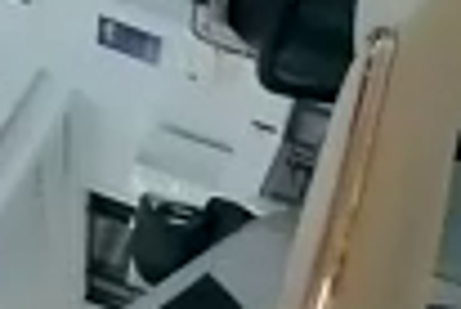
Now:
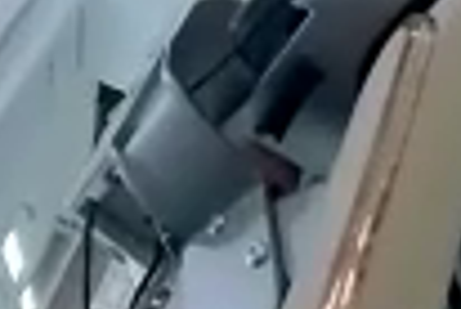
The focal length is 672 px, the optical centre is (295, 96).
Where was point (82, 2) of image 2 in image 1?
[66, 111]
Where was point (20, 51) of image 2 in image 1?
[6, 164]
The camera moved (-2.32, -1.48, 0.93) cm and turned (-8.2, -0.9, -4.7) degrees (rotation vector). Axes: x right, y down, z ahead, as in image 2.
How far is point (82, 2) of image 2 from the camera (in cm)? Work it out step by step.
In image 1: (66, 111)
Lens distortion: too large to triangulate
Estimated depth ≈ 491.4 cm
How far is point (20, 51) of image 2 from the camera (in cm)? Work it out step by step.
In image 1: (6, 164)
Lens distortion: too large to triangulate
Estimated depth ≈ 448.1 cm
